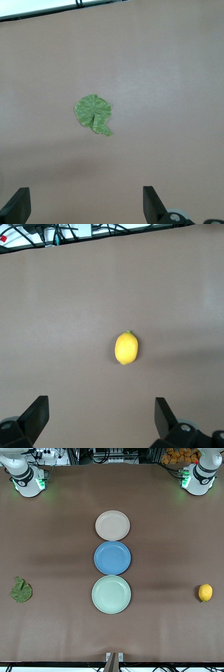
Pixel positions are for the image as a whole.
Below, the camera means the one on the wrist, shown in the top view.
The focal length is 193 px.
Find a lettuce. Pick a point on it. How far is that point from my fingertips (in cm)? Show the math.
Where the fingertips would meet: pixel (87, 189), depth: about 16.4 cm
Lettuce: pixel (93, 114), depth: about 61.6 cm
Ahead = object depth - fingertip depth = 61.6 - 16.4 = 45.2 cm
Right of the fingertips: about -0.9 cm
Down from the fingertips: about -7.7 cm
Straight-line distance = sqrt(ahead^2 + right^2 + down^2) = sqrt(45.2^2 + (-0.9)^2 + (-7.7)^2) = 45.9 cm
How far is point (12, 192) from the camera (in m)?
0.640
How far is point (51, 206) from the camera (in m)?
0.636
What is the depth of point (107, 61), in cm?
61.2
